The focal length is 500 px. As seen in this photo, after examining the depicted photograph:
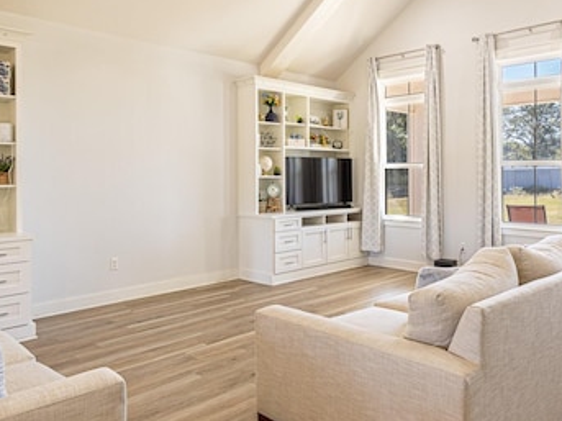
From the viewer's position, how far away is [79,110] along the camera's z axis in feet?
16.3

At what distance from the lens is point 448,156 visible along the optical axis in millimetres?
6004

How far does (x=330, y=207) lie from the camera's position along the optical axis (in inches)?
266

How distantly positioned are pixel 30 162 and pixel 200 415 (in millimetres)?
3043

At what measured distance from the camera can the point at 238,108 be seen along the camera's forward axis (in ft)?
20.3

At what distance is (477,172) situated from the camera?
18.5ft

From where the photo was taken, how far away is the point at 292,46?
5946mm

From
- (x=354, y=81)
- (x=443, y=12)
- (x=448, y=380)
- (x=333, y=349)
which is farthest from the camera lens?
(x=354, y=81)

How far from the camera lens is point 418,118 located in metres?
6.52

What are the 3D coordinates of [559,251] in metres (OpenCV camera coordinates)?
(1.53, 0.22, 2.64)

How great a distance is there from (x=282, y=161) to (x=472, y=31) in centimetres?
279

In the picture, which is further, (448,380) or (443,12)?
(443,12)

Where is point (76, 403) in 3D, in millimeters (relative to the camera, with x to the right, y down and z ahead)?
(-603, 571, 1614)

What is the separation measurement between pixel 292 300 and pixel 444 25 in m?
3.82

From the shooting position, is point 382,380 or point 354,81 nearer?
point 382,380

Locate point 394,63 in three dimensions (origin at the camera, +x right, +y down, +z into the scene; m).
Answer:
(1.53, -1.99, 6.49)

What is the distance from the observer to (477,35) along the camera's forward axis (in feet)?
18.4

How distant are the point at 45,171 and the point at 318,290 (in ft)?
9.65

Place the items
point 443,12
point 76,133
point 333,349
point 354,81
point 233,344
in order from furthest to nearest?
1. point 354,81
2. point 443,12
3. point 76,133
4. point 233,344
5. point 333,349

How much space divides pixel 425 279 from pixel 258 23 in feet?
12.3

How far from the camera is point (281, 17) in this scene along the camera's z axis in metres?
5.69

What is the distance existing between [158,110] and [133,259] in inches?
63.4
